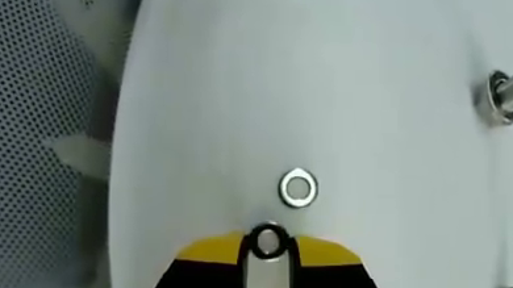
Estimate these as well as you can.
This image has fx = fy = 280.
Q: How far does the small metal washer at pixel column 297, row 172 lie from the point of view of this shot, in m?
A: ~0.13 metres
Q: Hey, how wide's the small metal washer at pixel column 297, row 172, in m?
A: ~0.02 metres
